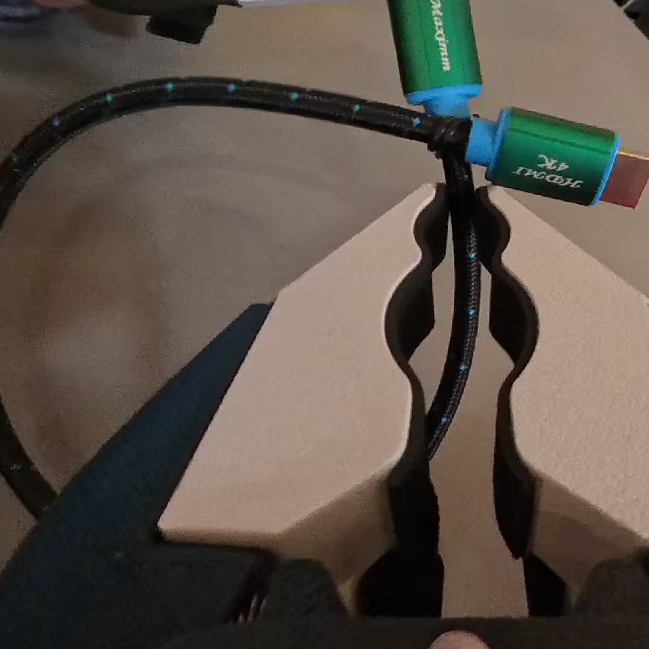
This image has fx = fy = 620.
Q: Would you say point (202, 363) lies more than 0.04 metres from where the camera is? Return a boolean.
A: True
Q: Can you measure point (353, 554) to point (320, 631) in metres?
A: 0.018 metres
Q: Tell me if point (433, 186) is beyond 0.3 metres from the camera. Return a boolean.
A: False
